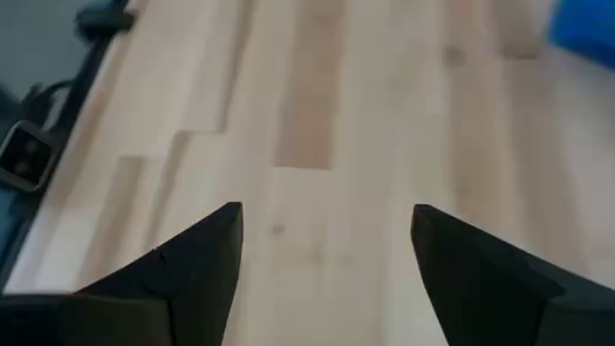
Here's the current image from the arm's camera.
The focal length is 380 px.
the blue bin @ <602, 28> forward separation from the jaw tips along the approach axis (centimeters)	20.0
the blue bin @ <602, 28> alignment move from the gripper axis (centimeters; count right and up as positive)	21.9, 4.5
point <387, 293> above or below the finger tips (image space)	below
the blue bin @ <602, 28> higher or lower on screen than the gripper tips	higher
